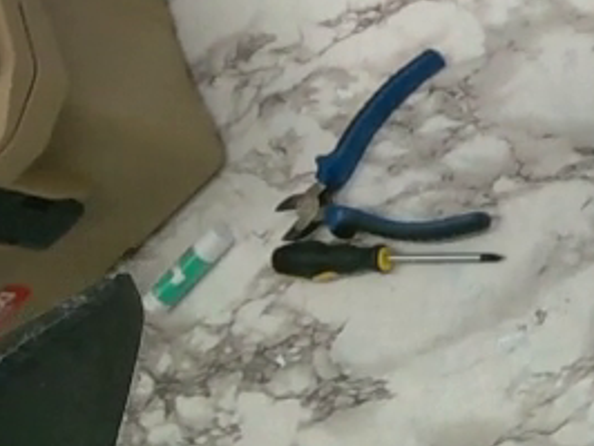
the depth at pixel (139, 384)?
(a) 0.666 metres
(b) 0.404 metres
a
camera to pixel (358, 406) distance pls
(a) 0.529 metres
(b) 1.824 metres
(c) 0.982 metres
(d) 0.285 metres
a
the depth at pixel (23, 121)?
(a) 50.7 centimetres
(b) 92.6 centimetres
a
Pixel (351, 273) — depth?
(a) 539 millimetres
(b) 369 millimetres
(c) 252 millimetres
a
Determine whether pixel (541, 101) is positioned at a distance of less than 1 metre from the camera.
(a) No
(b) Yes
b
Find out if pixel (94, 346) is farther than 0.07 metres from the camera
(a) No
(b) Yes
b
